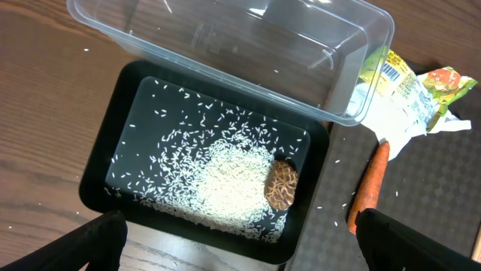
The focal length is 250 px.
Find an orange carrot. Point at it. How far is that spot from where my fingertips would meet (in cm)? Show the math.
Where the fingertips would meet: at (240, 222), depth ≈ 9.5 cm
Orange carrot: at (370, 188), depth ≈ 33.3 cm
Ahead = object depth − fingertip depth = 33.3 − 9.5 = 23.8 cm
Right of the fingertips ≈ 17.5 cm
Down from the fingertips ≈ 3.9 cm
Straight-line distance = √(ahead² + right² + down²) = √(23.8² + 17.5² + 3.9²) = 29.8 cm
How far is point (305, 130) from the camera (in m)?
0.343
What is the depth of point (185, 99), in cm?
33.0
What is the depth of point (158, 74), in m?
0.321
